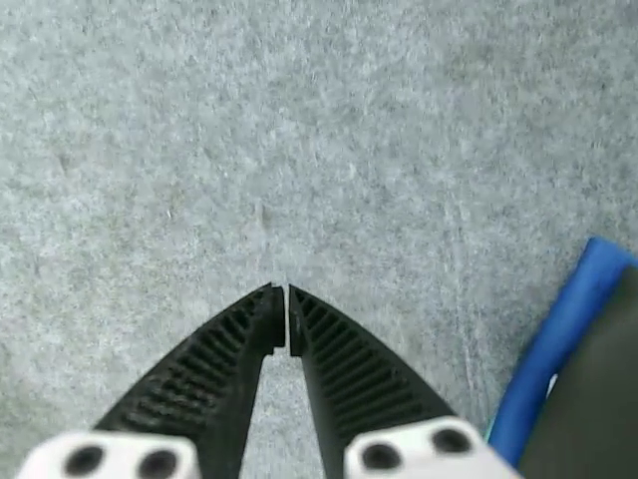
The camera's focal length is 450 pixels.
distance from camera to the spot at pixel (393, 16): 9.0 inches
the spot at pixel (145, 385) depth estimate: 3.6 inches
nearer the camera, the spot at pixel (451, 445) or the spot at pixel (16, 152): the spot at pixel (451, 445)
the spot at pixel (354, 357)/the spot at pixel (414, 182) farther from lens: the spot at pixel (414, 182)
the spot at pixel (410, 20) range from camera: 8.9 inches
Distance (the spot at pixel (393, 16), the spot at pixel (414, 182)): 3.3 inches
